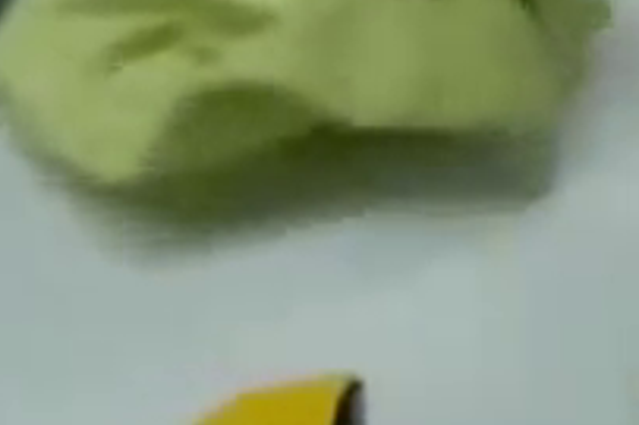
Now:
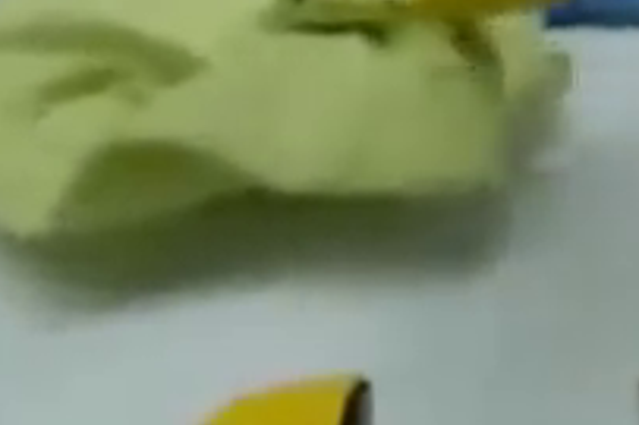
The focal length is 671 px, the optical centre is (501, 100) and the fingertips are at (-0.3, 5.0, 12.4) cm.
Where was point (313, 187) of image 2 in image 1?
[388, 122]
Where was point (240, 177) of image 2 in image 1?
[319, 116]
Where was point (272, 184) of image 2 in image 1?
[350, 120]
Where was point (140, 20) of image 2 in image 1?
out of view
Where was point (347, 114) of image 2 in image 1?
[412, 55]
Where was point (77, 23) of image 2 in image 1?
out of view
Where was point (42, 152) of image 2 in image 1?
[121, 105]
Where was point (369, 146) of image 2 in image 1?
[437, 83]
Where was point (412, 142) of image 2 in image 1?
[475, 79]
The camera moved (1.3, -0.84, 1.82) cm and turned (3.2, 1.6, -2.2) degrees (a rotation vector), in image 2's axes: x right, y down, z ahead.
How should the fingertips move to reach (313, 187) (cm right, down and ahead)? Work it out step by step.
In image 1: (388, 122)
Lens distortion: too large to triangulate
Depth ≈ 19.4 cm
Right of the camera ≈ -5.6 cm
Down from the camera ≈ 2.6 cm
Offset = (right, down, depth) - fingertips = (-5.6, 2.6, 19.4) - (-0.3, 5.0, 12.4) = (-5.3, -2.4, 7.0) cm
Between the fingers? no
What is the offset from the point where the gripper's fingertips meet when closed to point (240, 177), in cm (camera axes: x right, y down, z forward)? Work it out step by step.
In image 1: (319, 116)
Lens distortion: too large to triangulate
Depth ≈ 18.4 cm
Right of the camera ≈ -7.6 cm
Down from the camera ≈ 2.2 cm
Offset = (right, down, depth) - fingertips = (-7.6, 2.2, 18.4) - (-0.3, 5.0, 12.4) = (-7.3, -2.8, 6.0) cm
Between the fingers? no
